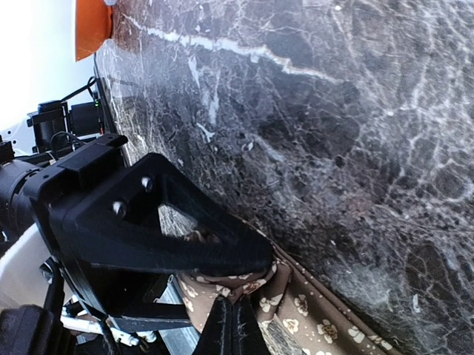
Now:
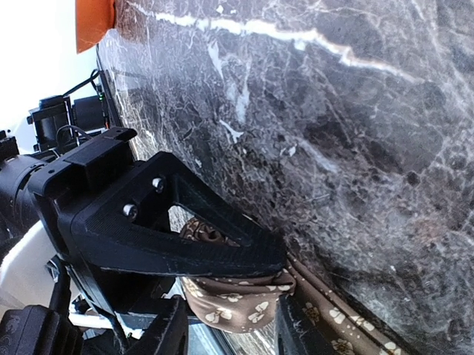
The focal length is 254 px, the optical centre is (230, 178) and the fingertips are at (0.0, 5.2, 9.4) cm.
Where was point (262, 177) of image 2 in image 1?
[229, 171]
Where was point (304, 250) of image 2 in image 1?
[264, 232]
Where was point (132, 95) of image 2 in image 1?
[125, 101]
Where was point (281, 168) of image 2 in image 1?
[242, 162]
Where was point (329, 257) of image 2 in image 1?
[283, 237]
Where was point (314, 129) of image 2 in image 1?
[265, 126]
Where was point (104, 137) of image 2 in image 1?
[96, 143]
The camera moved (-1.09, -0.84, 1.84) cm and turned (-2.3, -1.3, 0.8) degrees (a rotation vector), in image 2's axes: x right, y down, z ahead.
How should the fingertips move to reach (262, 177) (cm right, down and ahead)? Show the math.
In image 1: (229, 171)
Lens distortion: small
Without the rotation = (229, 171) rotated by (2.3, 1.3, -0.8) degrees = (235, 161)
Disparity in x = 235 - 262 = -27 px
Pixels from centre = 235 - 230 = 5 px
Depth = (focal length × move right - pixels from centre × move ahead) / disparity = (254 × (-1.09) - 5 × 1.84) / (-27) = (-276.86 - 9.2) / (-27) = -286.06 / (-27) = 10.6 cm
Right of the camera = (x - centre x) × depth / focal length = (262 - 230) × 10.6 / 254 = 1.3 cm
Down from the camera = (y - centre y) × depth / focal length = (177 - 178) × 10.6 / 254 = 0.0 cm
Offset = (right, down, depth) - fingertips = (1.3, 0.0, 10.6) - (0.0, 5.2, 9.4) = (1.3, -5.2, 1.2) cm
Would the fingertips close on that exact spot? no
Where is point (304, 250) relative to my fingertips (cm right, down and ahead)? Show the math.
In image 1: (264, 232)
Lens distortion: too large to triangulate
Estimated depth ≈ 9.3 cm
Right of the camera ≈ 2.9 cm
Down from the camera ≈ 2.8 cm
Offset = (right, down, depth) - fingertips = (2.9, 2.8, 9.3) - (0.0, 5.2, 9.4) = (2.9, -2.4, -0.1) cm
Would the fingertips close on that exact spot? no
